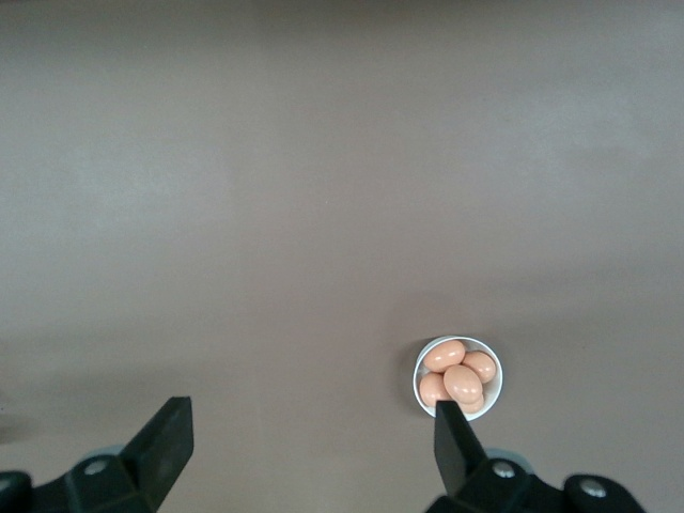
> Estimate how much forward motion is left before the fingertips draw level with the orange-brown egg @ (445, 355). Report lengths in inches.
14.7
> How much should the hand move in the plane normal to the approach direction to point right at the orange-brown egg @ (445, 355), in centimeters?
right by 14.8 and down by 11.4
